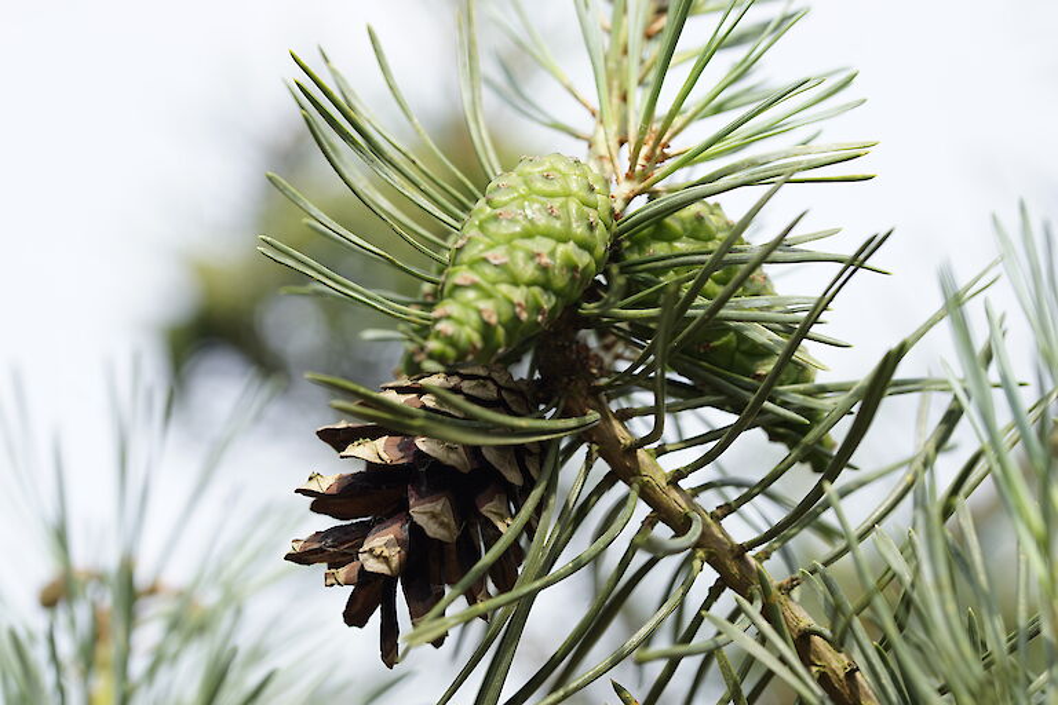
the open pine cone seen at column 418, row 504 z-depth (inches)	9
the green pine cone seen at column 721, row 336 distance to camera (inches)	9
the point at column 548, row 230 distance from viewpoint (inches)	9
